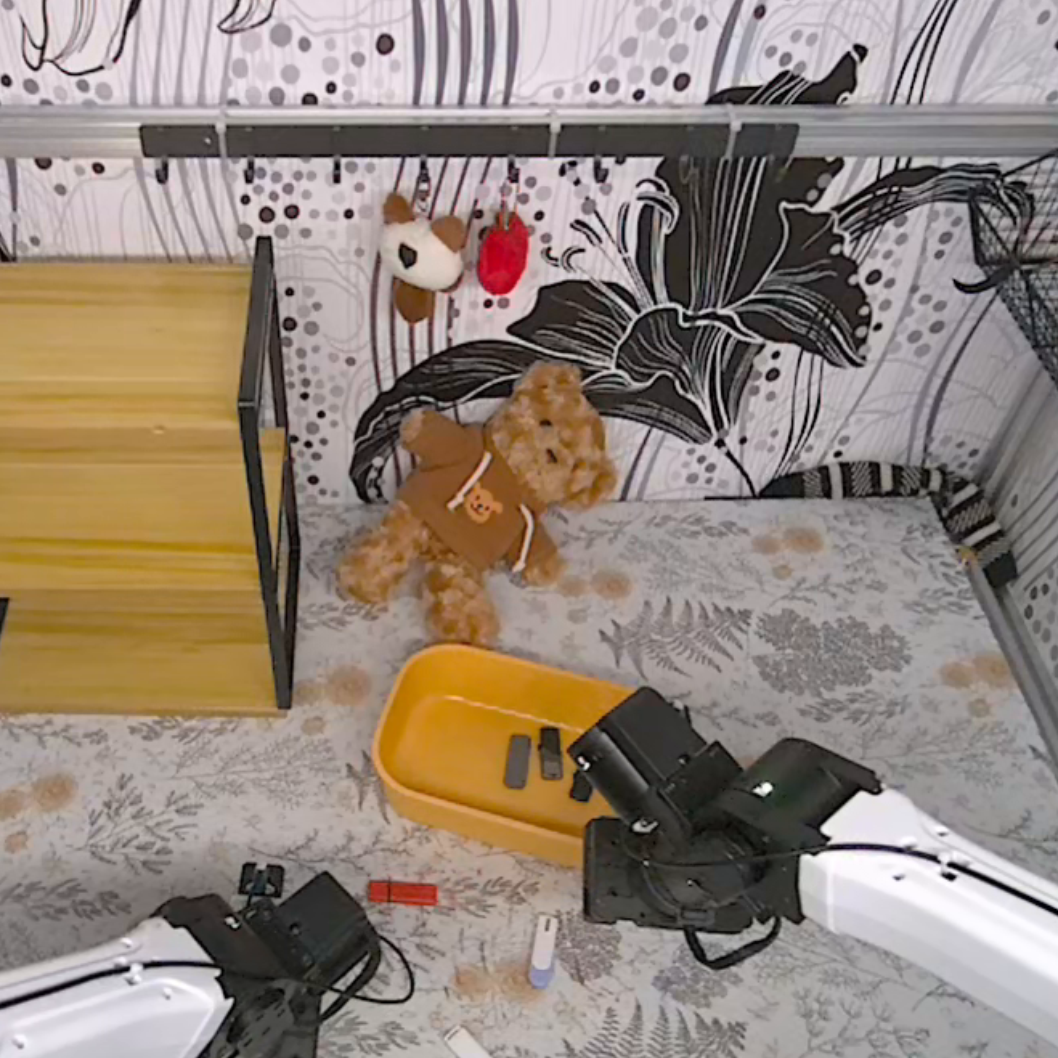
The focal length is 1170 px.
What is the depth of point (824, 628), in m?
1.137
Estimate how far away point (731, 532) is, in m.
1.218
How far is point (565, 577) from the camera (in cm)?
118.5
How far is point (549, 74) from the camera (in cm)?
93.0
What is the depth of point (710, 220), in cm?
103.0
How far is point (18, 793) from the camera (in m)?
1.028
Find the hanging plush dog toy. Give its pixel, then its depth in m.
(426, 257), 0.963 m
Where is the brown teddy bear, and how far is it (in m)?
(485, 501), 1.122 m
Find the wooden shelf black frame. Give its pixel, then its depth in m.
(79, 471), 1.039 m
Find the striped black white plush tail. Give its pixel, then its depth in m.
(954, 495), 1.234 m
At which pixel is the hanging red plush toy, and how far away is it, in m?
(504, 248), 0.959 m
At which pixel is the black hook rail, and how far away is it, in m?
(154, 138), 0.920 m
